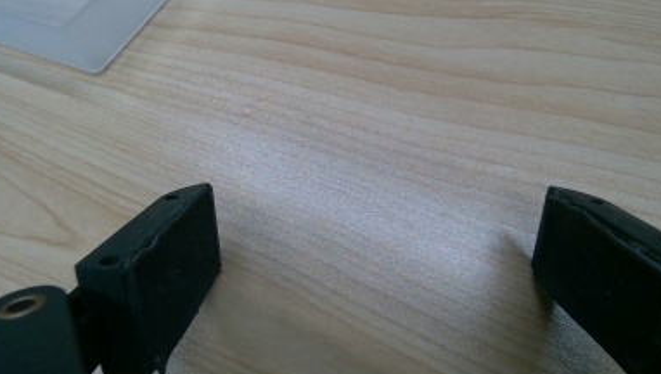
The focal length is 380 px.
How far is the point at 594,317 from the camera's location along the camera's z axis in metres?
0.07

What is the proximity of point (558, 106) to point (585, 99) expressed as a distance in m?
0.01

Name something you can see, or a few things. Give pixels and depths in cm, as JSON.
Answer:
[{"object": "case", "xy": [73, 19], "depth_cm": 12.1}]

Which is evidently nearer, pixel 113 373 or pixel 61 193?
pixel 113 373

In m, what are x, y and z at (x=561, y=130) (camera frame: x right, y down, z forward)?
(0.074, -0.018, 0.118)

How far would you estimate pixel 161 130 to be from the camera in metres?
0.12

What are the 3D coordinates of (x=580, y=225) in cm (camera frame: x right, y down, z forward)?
(5.0, 0.8, 7.2)

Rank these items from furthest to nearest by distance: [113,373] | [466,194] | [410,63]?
[410,63] > [466,194] > [113,373]

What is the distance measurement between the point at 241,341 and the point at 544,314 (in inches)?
3.02

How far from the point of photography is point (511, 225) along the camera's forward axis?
10.4 cm

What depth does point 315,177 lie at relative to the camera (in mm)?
113

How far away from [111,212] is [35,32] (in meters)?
0.07

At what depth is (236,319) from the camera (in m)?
0.10

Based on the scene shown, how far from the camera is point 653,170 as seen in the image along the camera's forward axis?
0.11 m

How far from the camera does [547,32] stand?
0.452 feet

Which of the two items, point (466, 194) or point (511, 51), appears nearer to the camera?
point (466, 194)

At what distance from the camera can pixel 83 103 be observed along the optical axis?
5.07 inches

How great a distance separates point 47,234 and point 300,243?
0.234 ft
